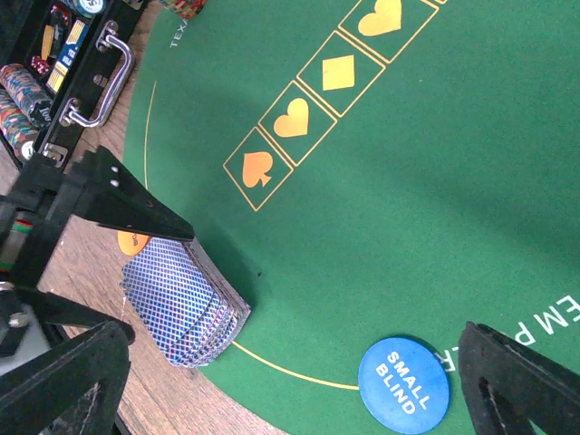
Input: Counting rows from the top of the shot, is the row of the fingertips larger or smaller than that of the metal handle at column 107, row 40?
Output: larger
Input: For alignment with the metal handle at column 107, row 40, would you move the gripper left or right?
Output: left
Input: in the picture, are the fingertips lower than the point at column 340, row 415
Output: no
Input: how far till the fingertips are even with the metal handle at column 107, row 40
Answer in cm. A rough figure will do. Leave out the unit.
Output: 35
